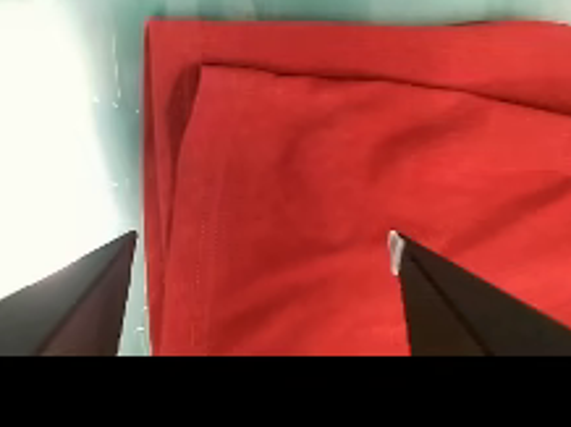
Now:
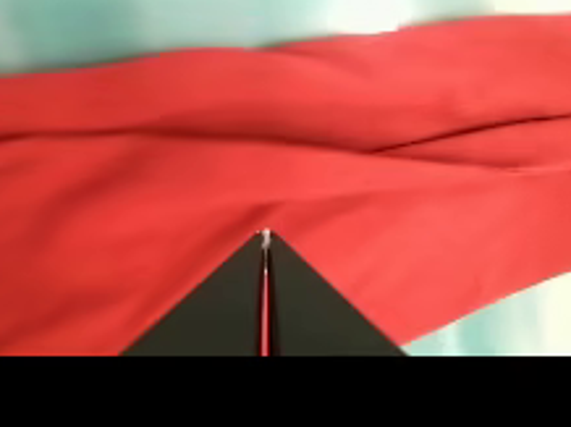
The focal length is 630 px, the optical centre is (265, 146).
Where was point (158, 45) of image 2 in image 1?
[497, 17]
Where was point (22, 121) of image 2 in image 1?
[371, 65]
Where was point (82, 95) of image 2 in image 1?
[424, 51]
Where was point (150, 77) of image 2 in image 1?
[486, 45]
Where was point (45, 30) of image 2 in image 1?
out of view
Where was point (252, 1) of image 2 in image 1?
out of view
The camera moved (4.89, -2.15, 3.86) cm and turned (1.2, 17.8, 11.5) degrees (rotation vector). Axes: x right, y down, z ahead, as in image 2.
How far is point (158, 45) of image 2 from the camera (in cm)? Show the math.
Same point in image 1: (497, 17)
Lens distortion: small
With the camera's turn undone = (497, 17) rotated by (-1.2, -17.8, -11.5) degrees = (266, 15)
Disparity in x = 266 - 158 = 108 px
Pixels from centre = 266 - 265 = 1 px
Depth = (focal length * move right - pixels from centre * move ahead) / disparity = (630 * 4.89 - 1 * 3.86) / 108 = (3080.7 - 3.86) / 108 = 3076.84 / 108 = 28.5 cm
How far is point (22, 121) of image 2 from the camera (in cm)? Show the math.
Same point in image 1: (371, 65)
Lens distortion: small
With the camera's turn undone = (371, 65) rotated by (-1.2, -17.8, -11.5) degrees = (158, 79)
Disparity in x = 158 - 22 = 136 px
Pixels from centre = 158 - 265 = -107 px
Depth = (focal length * move right - pixels from centre * move ahead) / disparity = (630 * 4.89 - (-107) * 3.86) / 136 = (3080.7 - (-413.02)) / 136 = 3493.72 / 136 = 25.7 cm
